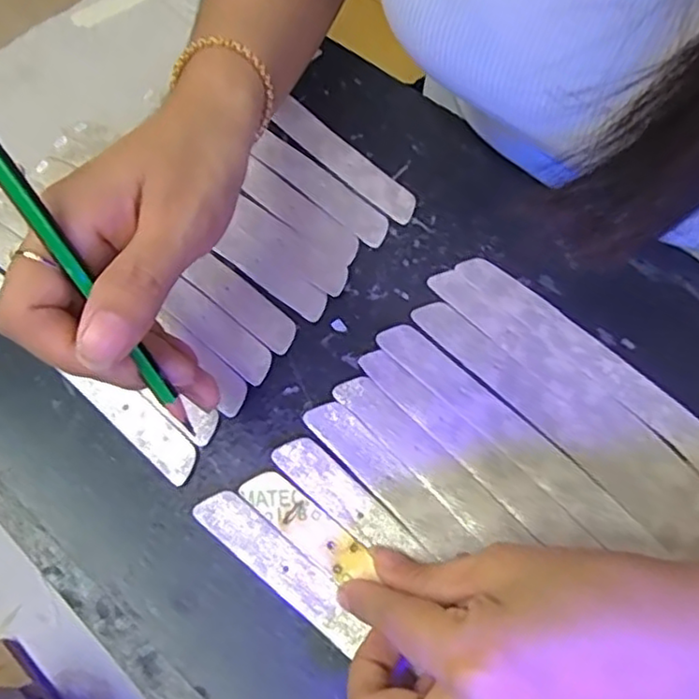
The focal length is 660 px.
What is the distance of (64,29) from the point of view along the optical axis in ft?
1.529

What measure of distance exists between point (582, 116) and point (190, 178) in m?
0.144

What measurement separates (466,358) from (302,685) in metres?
0.158

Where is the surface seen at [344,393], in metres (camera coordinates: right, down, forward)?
(-0.002, 0.020, 0.310)

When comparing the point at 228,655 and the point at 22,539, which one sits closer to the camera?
the point at 228,655

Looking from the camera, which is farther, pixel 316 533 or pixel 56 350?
pixel 316 533

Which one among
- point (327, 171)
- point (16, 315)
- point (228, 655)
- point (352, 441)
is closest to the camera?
point (16, 315)

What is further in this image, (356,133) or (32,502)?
(356,133)

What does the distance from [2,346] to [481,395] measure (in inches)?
9.25

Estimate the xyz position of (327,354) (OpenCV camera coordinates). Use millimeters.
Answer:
(-11, 2, 322)

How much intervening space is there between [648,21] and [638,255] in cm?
15.1

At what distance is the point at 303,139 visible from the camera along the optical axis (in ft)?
1.202

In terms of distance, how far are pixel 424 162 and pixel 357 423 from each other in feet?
0.514

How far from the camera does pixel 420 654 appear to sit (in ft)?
0.707

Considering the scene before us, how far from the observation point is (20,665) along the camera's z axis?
0.301m

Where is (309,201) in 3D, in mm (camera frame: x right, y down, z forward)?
(-22, -80, 354)

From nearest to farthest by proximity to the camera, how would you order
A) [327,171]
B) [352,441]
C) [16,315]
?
[16,315], [352,441], [327,171]

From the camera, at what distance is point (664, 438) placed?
30.2cm

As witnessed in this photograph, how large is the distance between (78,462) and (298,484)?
10.2 cm

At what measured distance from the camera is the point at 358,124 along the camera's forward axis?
1.233ft

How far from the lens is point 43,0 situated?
0.489 meters

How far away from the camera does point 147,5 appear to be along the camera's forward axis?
474 millimetres

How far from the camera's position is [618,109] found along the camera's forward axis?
0.230 meters
